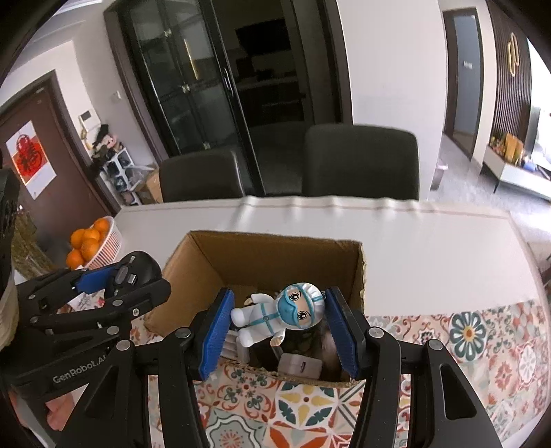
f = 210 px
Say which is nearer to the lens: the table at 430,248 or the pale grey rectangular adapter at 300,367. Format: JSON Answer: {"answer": "pale grey rectangular adapter"}
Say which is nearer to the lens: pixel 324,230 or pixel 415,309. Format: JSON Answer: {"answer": "pixel 415,309"}
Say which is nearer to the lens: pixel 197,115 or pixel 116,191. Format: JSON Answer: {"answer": "pixel 197,115"}
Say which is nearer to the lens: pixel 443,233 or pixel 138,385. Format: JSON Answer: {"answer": "pixel 138,385"}
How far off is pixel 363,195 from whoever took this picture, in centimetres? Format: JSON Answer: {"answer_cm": 62.9}
